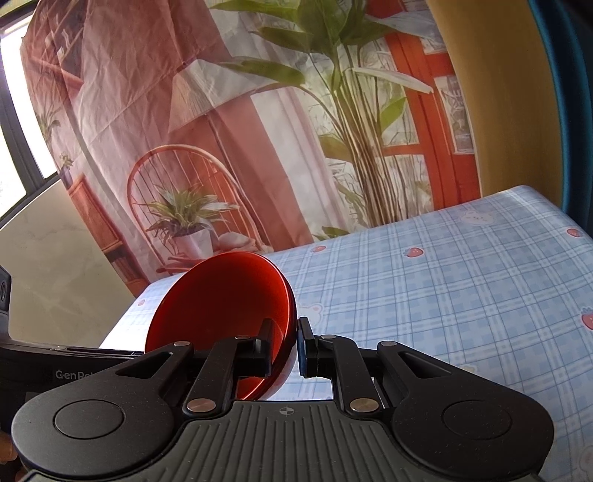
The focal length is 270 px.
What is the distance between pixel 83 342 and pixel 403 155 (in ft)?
4.63

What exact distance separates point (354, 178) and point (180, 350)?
527mm

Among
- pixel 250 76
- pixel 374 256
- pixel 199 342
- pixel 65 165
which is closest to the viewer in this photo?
pixel 199 342

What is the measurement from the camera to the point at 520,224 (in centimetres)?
31.3

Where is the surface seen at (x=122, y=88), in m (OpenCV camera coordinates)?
(-0.425, -0.451, 0.539)

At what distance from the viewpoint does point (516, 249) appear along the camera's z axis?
0.28 m

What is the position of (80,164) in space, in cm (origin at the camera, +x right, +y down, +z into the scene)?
(-70.4, -32.8, 73.6)

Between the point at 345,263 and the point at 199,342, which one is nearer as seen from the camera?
the point at 199,342

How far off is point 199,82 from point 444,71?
494mm

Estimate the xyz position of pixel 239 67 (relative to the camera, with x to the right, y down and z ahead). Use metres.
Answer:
(-0.089, -0.386, 0.459)

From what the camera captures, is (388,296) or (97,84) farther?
(97,84)

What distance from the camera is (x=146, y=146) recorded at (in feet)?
2.06

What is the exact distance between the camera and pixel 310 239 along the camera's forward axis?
668 mm

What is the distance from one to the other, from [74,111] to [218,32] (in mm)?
586

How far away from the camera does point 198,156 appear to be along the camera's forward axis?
60.8 cm

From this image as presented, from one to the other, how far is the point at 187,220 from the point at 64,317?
2.755ft

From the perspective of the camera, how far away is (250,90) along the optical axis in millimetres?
486

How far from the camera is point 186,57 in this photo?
461mm

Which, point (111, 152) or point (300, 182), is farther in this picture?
point (111, 152)

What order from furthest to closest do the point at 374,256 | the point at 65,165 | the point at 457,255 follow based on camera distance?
the point at 65,165
the point at 374,256
the point at 457,255

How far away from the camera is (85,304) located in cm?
103.7

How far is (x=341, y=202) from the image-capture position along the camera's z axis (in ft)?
1.92

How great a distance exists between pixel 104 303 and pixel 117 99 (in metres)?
0.93
